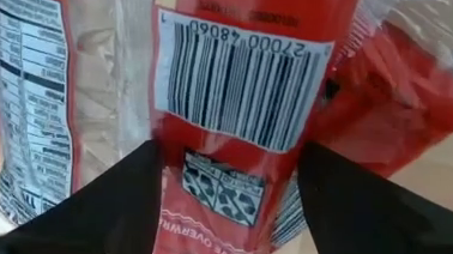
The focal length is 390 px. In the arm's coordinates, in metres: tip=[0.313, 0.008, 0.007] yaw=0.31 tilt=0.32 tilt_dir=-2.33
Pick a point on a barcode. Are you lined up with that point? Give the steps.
Barcode: at (239, 77)
Going straight down, the gripper lands at: (233, 155)
Error right in the image ≈ 0.002 m
Error up in the image ≈ 0.030 m
Image right, in the arm's axes = (cos(yaw), sin(yaw)) = (cos(0.31), sin(0.31)) = (0.952, 0.305)
Image up, in the arm's axes = (-sin(yaw), cos(yaw)) = (-0.305, 0.952)
Move = error right · image right + error up · image up = 0.002 · (0.952, 0.305) + 0.030 · (-0.305, 0.952) = (-0.007, 0.029) m
Goal = tip + move = (0.313, 0.008) + (-0.007, 0.029) = (0.306, 0.037) m
Distance to move = √((-0.007)² + 0.029²) = 0.030 m
Lined up (within 0.02 m)? 0.030 ≥ 0.02, so no
